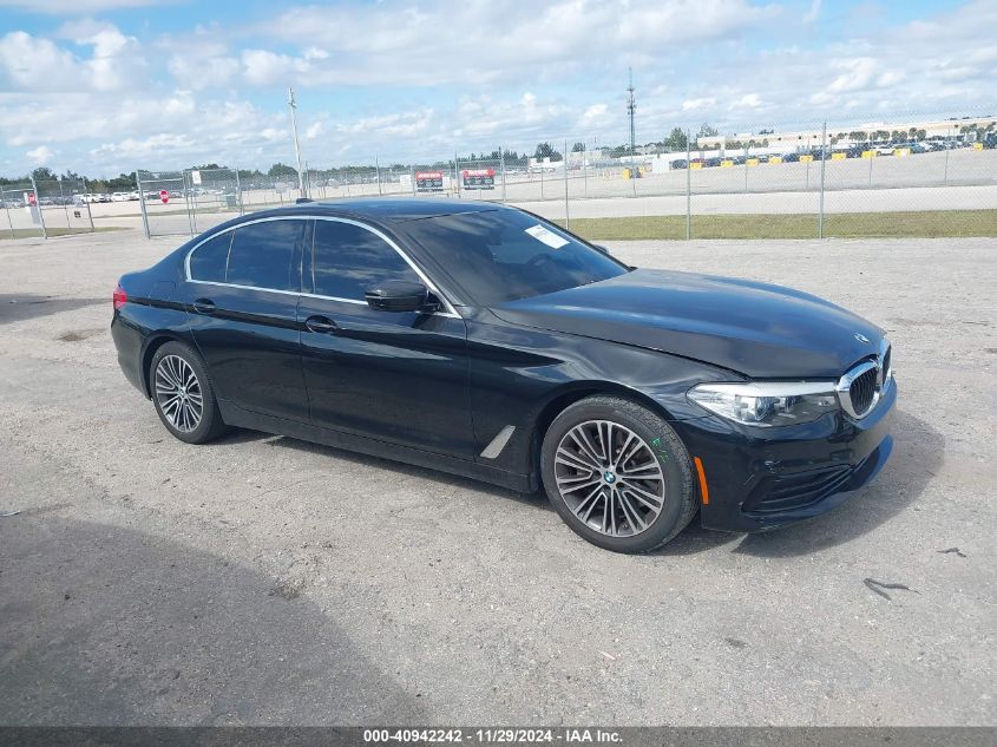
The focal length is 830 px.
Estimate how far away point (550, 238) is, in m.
5.270
